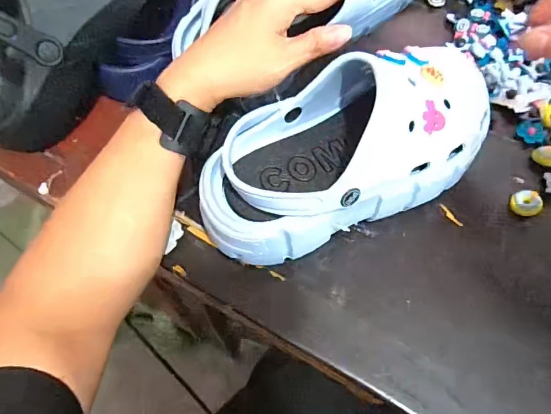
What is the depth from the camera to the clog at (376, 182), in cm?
32.3
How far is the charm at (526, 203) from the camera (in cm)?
35.3
